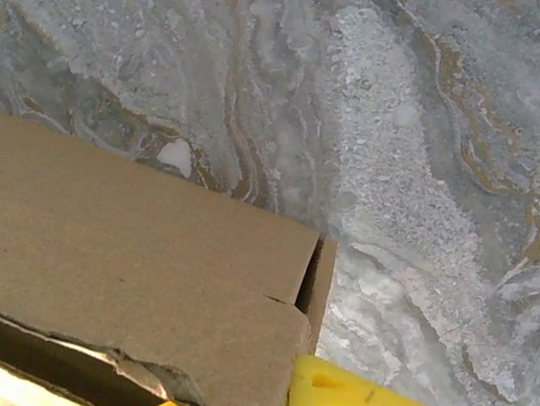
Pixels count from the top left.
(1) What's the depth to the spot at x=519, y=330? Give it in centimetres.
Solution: 25.7 centimetres.
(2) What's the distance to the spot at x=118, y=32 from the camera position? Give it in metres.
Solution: 0.278 metres.
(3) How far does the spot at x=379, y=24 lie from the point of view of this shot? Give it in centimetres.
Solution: 25.3 centimetres.
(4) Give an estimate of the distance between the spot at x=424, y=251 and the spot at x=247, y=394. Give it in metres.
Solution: 0.206 metres.
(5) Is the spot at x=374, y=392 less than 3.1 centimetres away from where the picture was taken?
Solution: No.
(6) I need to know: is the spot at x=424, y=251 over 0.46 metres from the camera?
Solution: No.
